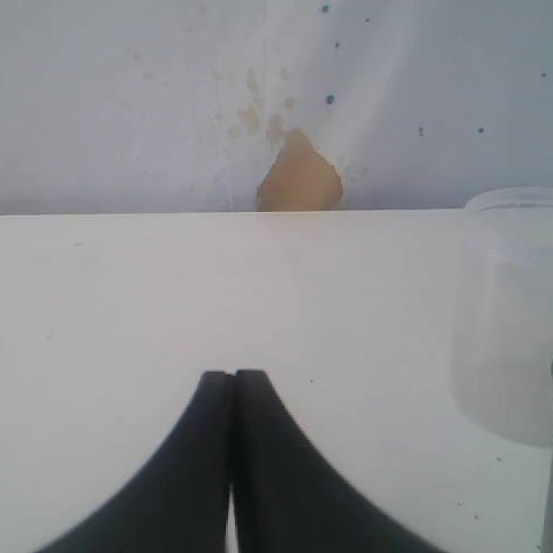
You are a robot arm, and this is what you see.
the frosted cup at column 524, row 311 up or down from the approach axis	down
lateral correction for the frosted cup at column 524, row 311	right
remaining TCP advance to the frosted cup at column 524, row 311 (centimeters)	19.3
